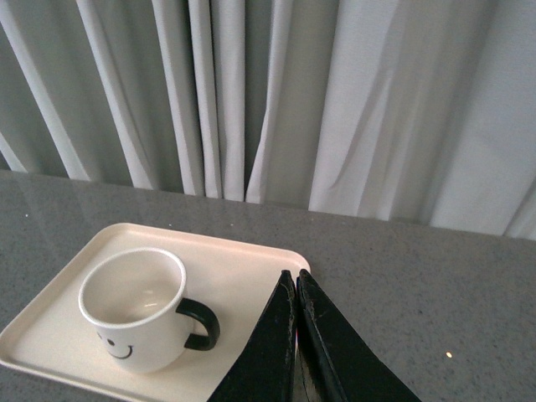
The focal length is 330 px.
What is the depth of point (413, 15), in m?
0.33
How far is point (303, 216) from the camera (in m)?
0.53
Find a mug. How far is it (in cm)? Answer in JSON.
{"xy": [138, 309], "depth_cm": 35.7}
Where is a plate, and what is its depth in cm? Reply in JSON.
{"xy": [48, 342], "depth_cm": 34.6}
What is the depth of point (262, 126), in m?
0.46
